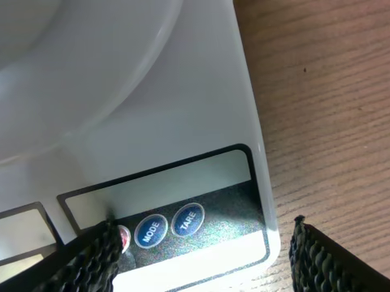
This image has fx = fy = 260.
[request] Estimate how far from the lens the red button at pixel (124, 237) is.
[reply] 9.8 centimetres or so.
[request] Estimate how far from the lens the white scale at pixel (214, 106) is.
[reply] 8.9 centimetres or so.
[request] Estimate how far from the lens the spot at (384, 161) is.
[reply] 12.4 centimetres or so.
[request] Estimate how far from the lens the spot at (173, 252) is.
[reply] 10.3 centimetres or so.
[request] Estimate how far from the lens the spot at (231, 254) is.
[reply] 10.7 centimetres or so.
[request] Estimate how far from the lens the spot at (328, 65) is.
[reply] 11.3 centimetres or so.
